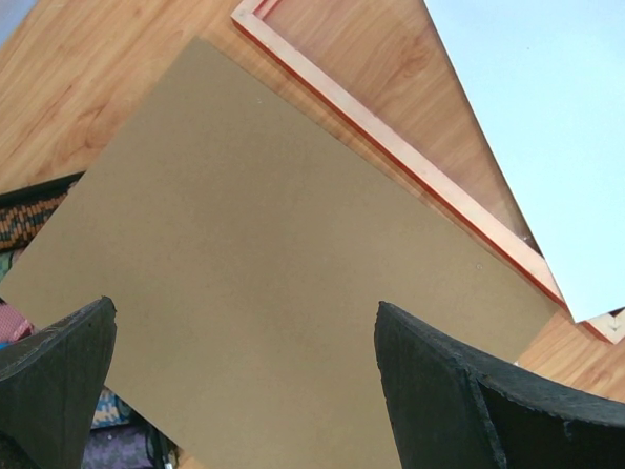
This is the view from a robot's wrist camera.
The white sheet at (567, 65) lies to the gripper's right.
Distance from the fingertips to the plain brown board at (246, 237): 10.4 in.
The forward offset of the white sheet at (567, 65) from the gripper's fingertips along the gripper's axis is 11.6 in.
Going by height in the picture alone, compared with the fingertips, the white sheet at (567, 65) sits higher.
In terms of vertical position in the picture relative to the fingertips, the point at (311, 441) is further down.
